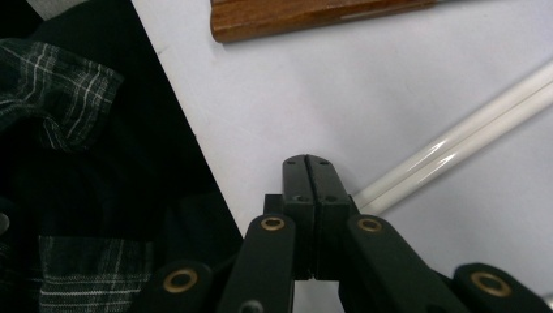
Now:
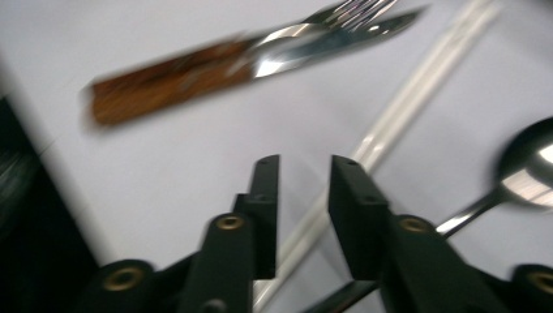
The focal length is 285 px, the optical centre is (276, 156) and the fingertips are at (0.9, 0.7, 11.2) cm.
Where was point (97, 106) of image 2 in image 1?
[216, 17]
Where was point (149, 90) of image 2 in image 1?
[286, 4]
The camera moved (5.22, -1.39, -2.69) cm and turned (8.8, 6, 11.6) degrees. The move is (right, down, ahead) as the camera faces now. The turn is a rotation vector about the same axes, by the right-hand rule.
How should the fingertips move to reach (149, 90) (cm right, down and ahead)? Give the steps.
Same point in image 1: (286, 4)
Lens distortion: small
Without the rotation = (286, 4) rotated by (-8.8, -6, -11.6) degrees = (232, 59)
Parallax in x = 232 - 149 = 83 px
Pixels from centre = 232 - 276 = -44 px
Depth = (focal length × move right - pixels from centre × move ahead) / parallax = (285 × 5.22 - (-44) × (-2.69)) / 83 = (1487.7 - 118.36) / 83 = 1369.34 / 83 = 16.5 cm
Right of the camera = (x - centre x) × depth / focal length = (149 - 276) × 16.5 / 285 = -7.4 cm
Down from the camera = (y - centre y) × depth / focal length = (90 - 156) × 16.5 / 285 = -3.8 cm
From the fingertips = (right, down, depth) - fingertips = (-7.4, -3.8, 16.5) - (0.9, 0.7, 11.2) = (-8.3, -4.5, 5.3) cm
Would closing now pinch that exact spot? no
